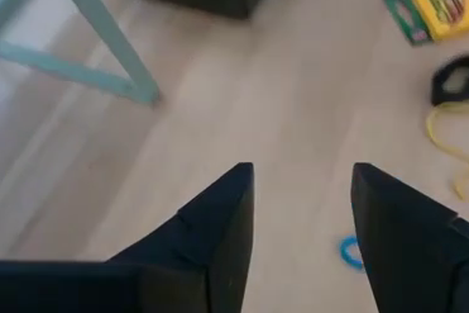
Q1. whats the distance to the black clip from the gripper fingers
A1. 23.1 cm

